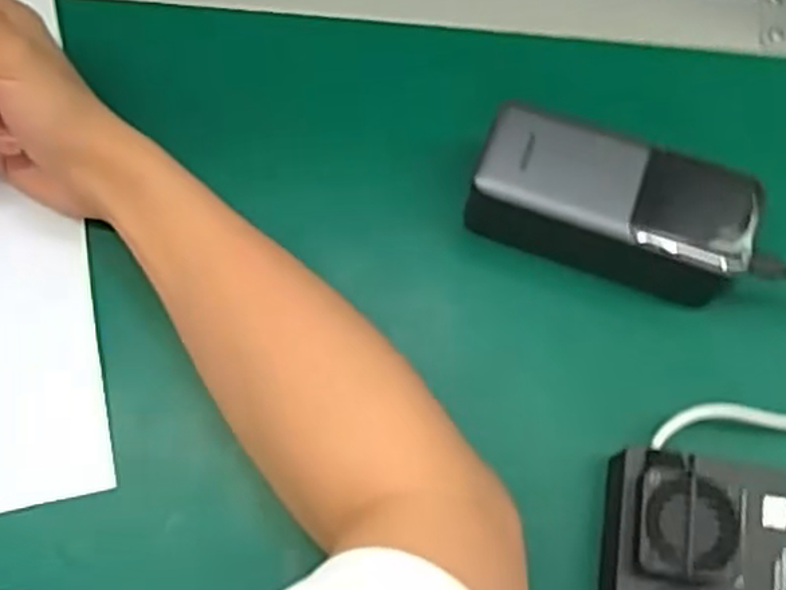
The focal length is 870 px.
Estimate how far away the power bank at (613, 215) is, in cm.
43.1
